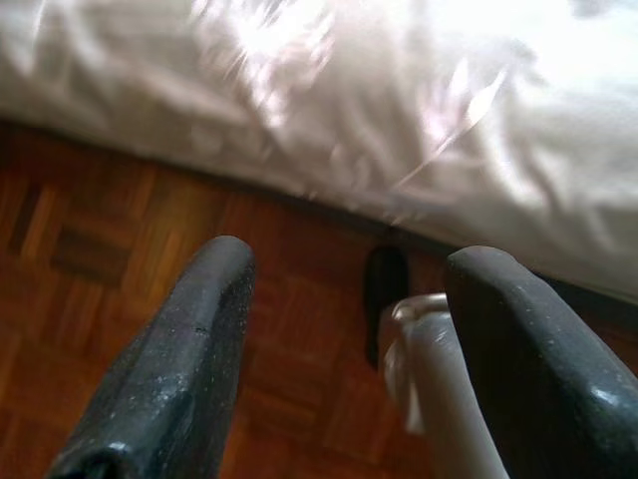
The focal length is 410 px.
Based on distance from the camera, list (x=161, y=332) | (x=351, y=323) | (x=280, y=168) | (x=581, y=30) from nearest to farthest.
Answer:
(x=161, y=332), (x=581, y=30), (x=280, y=168), (x=351, y=323)

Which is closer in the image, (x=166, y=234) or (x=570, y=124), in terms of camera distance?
(x=570, y=124)

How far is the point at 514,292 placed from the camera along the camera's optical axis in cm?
7.3

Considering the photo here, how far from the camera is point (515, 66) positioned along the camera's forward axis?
22.1 centimetres

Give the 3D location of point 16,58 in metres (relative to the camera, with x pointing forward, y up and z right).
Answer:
(0.265, 0.119, -0.202)

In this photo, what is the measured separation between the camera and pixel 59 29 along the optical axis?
0.252 m

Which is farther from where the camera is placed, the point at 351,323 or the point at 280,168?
the point at 351,323

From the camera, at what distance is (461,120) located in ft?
0.748

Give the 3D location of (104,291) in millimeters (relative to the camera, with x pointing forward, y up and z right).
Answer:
(777, -106, -421)

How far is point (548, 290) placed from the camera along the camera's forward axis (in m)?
0.073

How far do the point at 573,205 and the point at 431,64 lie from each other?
118 mm

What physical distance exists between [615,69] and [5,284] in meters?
1.022

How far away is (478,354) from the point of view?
8.6 centimetres

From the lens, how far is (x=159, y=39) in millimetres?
243

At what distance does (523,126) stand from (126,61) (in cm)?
24.5

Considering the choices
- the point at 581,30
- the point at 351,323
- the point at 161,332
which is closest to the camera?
the point at 161,332

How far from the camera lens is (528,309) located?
69 millimetres

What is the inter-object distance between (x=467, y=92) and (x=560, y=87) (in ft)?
0.168

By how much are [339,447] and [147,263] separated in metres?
0.484

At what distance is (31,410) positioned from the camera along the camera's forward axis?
833 millimetres

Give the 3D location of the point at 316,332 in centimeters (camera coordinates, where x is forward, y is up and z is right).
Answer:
(69.3, -16.4, -0.7)

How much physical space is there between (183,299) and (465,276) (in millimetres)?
63

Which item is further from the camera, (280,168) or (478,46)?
(280,168)
